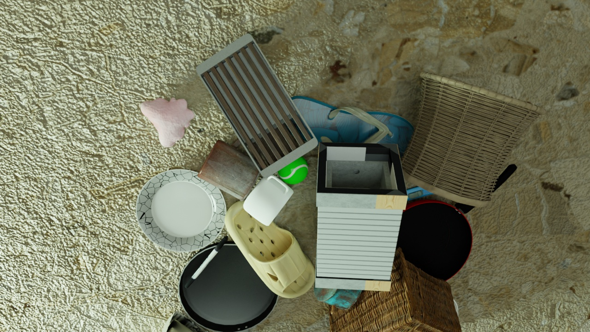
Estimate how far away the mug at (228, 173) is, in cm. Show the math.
Edge pixels: (207, 157), (254, 184)
True size: about 11.2 cm
Size in pixels = sqrt((254 - 207)^2 + (184 - 157)^2) = 54 px
Focal length: about 420 px
Distance from the camera = focal length * true size / size in pixels = 420 * 11.2 / 54 = 87.1 cm
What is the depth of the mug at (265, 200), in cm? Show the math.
Edge pixels: (281, 180), (253, 217)
True size: about 9.5 cm
Size in pixels = sqrt((281 - 253)^2 + (217 - 180)^2) = 46 px
Distance from the camera = focal length * true size / size in pixels = 420 * 9.5 / 46 = 86.7 cm
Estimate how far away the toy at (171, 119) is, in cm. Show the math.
Edge pixels: (145, 101), (172, 146)
True size: about 10.4 cm
Size in pixels = sqrt((172 - 145)^2 + (146 - 101)^2) = 52 px
Distance from the camera = focal length * true size / size in pixels = 420 * 10.4 / 52 = 84.0 cm
